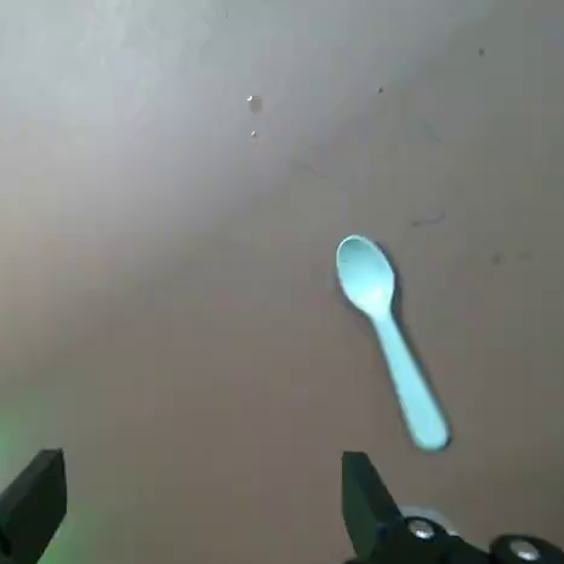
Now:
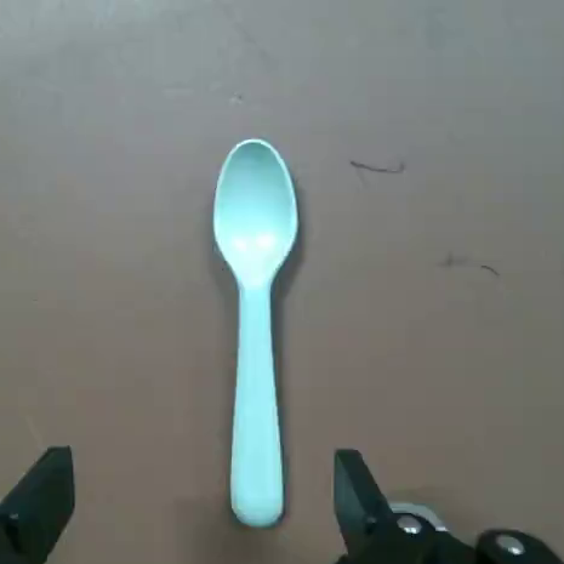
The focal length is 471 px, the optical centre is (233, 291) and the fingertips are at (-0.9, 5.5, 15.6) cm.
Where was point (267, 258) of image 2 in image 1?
[383, 298]
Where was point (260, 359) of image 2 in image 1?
[400, 356]
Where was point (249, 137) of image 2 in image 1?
[346, 235]
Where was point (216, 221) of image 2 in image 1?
[345, 288]
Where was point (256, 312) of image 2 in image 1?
[388, 331]
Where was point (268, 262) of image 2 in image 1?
[384, 300]
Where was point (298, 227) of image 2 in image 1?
[394, 271]
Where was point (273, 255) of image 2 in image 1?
[385, 295]
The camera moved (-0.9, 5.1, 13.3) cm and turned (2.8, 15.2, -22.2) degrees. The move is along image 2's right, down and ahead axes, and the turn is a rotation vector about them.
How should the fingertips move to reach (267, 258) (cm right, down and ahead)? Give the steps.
Match in image 1: (383, 298)
Lens distortion: small
With the camera's turn undone = (383, 298) rotated by (-2.8, -15.2, 22.2) degrees = (239, 350)
Parallax in y = 350 - 258 = 92 px
Pixels from centre = 350 - 291 = 59 px
Depth = (focal length * move down - pixels from centre * move ahead) / parallax = (471 * 5.1 - 59 * 13.3) / 92 = (2402.1 - 784.7) / 92 = 1617.4 / 92 = 17.6 cm
Right of the camera = (x - centre x) * depth / focal length = (267 - 233) * 17.6 / 471 = 1.3 cm
Down from the camera = (y - centre y) * depth / focal length = (258 - 291) * 17.6 / 471 = -1.2 cm
From the fingertips = (right, down, depth) - fingertips = (1.3, -1.2, 17.6) - (-0.9, 5.5, 15.6) = (2.2, -6.7, 2.0) cm
Between the fingers? no
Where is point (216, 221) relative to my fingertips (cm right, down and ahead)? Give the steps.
Match in image 1: (345, 288)
Lens distortion: small
With the camera's turn undone = (345, 288) rotated by (-2.8, -15.2, 22.2) degrees = (210, 328)
Parallax in y = 328 - 221 = 107 px
Pixels from centre = 328 - 291 = 37 px
Depth = (focal length * move down - pixels from centre * move ahead) / parallax = (471 * 5.1 - 37 * 13.3) / 107 = (2402.1 - 492.1) / 107 = 1910 / 107 = 17.9 cm
Right of the camera = (x - centre x) * depth / focal length = (216 - 233) * 17.9 / 471 = -0.6 cm
Down from the camera = (y - centre y) * depth / focal length = (221 - 291) * 17.9 / 471 = -2.7 cm
From the fingertips = (right, down, depth) - fingertips = (-0.6, -2.7, 17.9) - (-0.9, 5.5, 15.6) = (0.3, -8.2, 2.3) cm
Between the fingers? no
